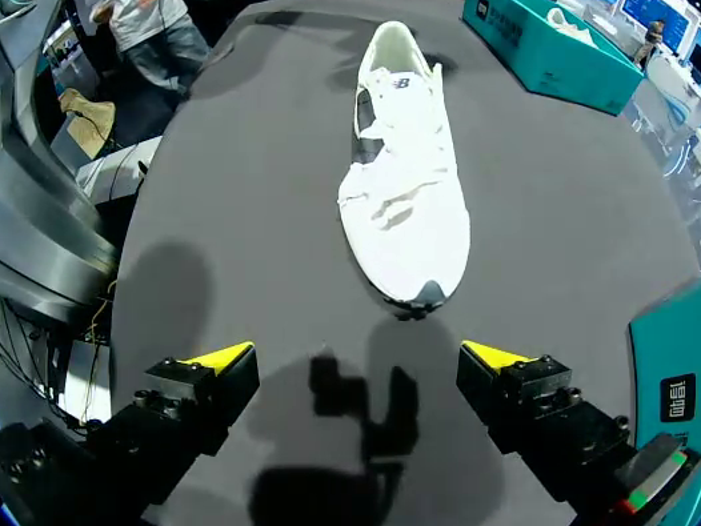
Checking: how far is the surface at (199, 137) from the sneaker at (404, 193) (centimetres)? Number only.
31
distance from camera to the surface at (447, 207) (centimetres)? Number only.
19
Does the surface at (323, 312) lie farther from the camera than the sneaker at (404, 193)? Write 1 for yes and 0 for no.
1
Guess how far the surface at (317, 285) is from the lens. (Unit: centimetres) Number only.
25
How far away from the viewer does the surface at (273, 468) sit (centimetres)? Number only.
19
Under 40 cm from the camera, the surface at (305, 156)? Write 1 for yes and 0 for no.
1
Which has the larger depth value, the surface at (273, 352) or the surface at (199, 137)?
surface at (199, 137)
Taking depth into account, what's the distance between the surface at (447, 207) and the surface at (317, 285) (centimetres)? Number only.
13
